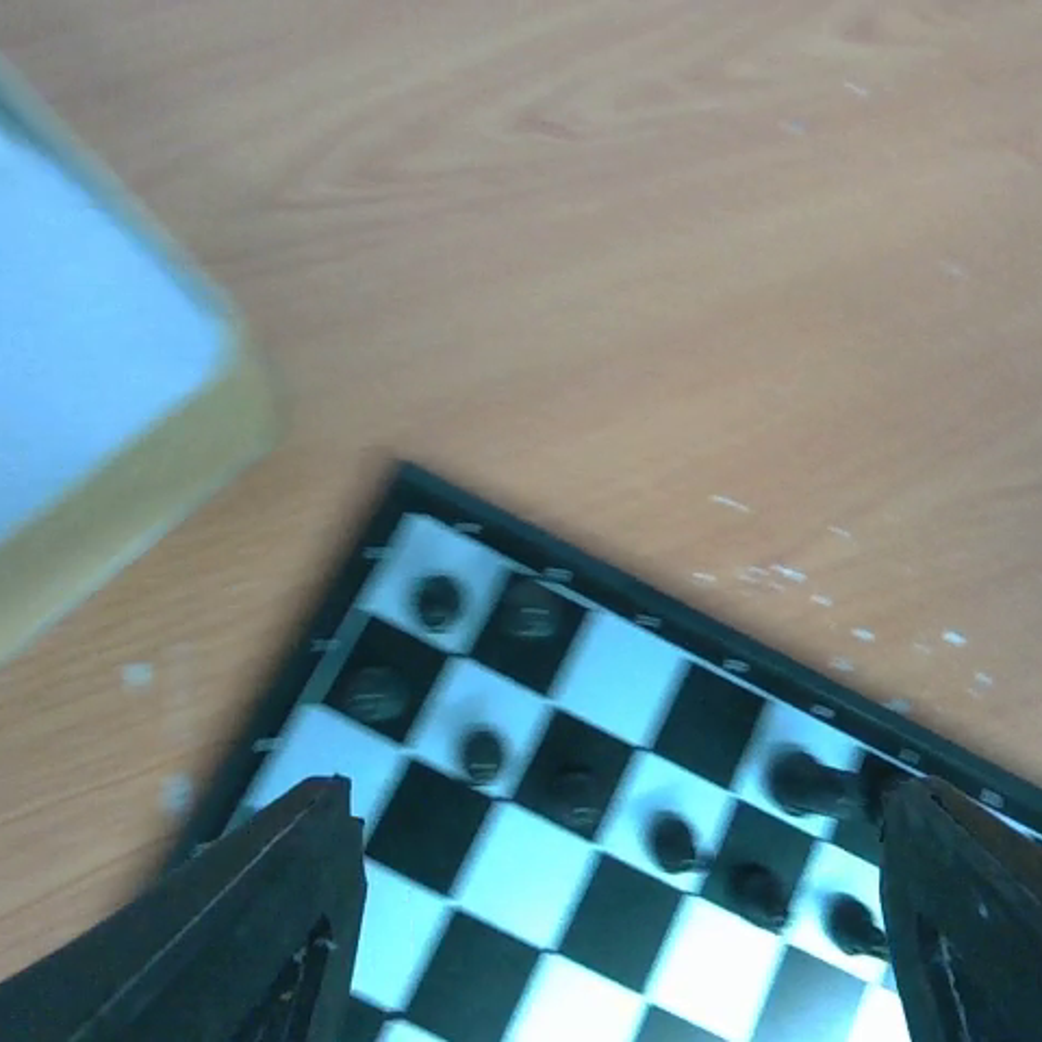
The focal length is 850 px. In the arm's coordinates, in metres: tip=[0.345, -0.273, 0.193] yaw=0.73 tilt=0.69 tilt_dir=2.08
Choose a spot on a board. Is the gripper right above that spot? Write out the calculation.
Board: at (524, 710)
Spot straight below the gripper: (527, 771)
Error right in the image ≈ -0.002 m
Error up in the image ≈ 0.018 m
Image right, in the arm's axes = (cos(yaw), sin(yaw)) = (cos(0.73), sin(0.73)) = (0.745, 0.667)
Image up, in the arm's axes = (-sin(yaw), cos(yaw)) = (-0.667, 0.745)
Move = error right × image right + error up × image up = -0.002 × (0.745, 0.667) + 0.018 × (-0.667, 0.745) = (-0.013, 0.012) m
New position = tip + move = (0.345, -0.273) + (-0.013, 0.012) = (0.332, -0.261) m
Length of the move = √((-0.013)² + 0.012²) = 0.018 m
Lined up (within 0.02 m)? 0.018 < 0.02, so yes
